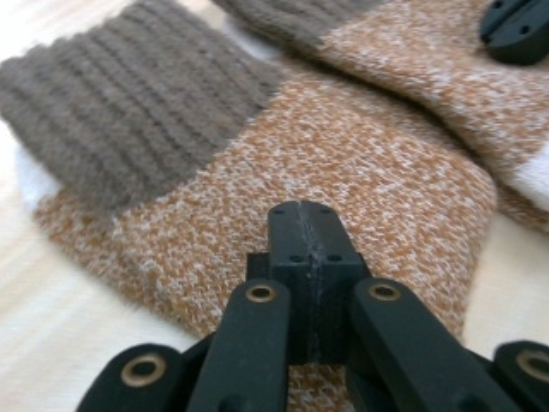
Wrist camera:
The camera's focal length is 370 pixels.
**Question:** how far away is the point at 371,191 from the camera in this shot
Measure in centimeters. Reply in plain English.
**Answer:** I'd say 11.9 centimeters.

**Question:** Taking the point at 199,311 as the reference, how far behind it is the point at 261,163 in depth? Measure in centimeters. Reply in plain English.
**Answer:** The point at 261,163 sits 3.3 centimeters further back.

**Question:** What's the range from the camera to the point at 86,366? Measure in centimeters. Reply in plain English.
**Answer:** 11.1 centimeters, roughly.

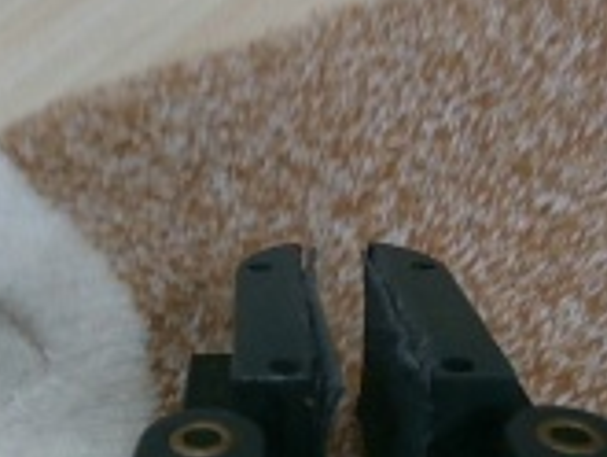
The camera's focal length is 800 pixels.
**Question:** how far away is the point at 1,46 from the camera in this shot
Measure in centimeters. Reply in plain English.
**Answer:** I'd say 16.6 centimeters.

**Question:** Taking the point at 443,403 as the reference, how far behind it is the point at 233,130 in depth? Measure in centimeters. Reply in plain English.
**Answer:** The point at 233,130 sits 7.2 centimeters further back.

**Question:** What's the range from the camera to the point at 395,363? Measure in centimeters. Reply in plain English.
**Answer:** 8.8 centimeters, roughly.

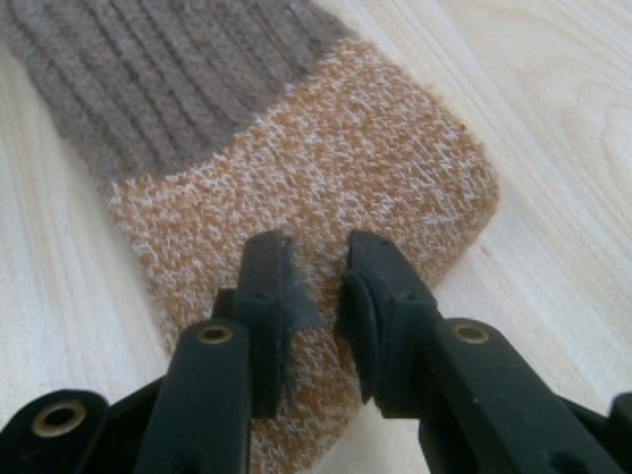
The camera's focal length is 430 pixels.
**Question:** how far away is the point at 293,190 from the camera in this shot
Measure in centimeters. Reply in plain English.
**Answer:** I'd say 10.7 centimeters.

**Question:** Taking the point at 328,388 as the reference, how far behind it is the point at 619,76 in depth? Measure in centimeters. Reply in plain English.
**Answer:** The point at 619,76 sits 7.8 centimeters further back.

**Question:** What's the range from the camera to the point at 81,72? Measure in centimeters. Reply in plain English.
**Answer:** 15.4 centimeters, roughly.

